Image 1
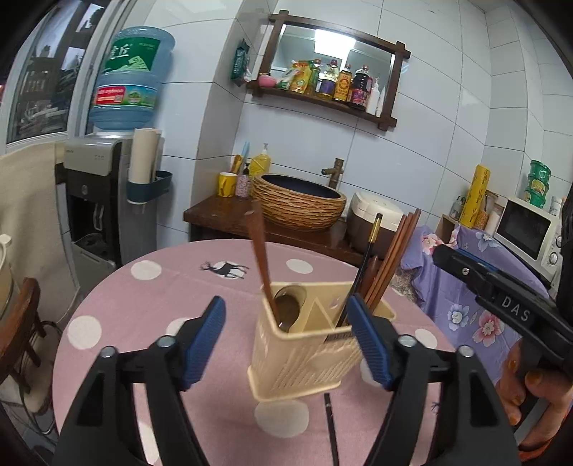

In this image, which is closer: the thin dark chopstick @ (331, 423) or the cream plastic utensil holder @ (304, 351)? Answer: cream plastic utensil holder
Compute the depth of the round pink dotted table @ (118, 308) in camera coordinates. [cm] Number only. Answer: 28.3
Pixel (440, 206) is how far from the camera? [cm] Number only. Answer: 108.1
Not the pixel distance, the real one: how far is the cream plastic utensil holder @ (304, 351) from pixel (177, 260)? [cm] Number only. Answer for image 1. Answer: 39.0
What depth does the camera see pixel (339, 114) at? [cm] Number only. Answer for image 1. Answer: 95.5
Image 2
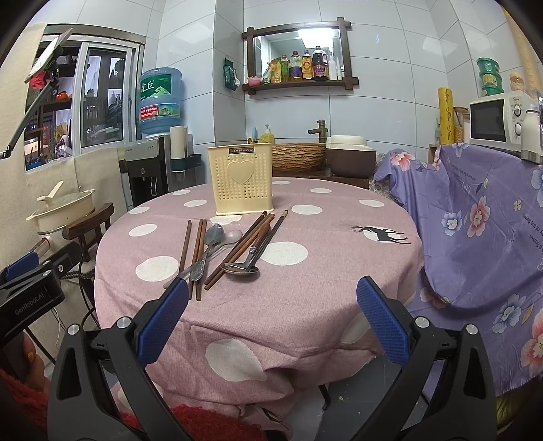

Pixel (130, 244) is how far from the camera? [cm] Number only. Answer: 33.2
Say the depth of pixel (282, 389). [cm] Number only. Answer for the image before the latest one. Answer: 22.5
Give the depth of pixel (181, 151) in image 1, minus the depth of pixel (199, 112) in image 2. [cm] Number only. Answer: -33.2
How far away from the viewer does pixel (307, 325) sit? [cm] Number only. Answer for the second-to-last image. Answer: 24.8
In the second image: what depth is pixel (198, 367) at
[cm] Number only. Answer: 16.4
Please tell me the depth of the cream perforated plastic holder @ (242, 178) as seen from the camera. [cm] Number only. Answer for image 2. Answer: 43.9
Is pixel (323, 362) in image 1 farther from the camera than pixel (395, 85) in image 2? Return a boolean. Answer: False
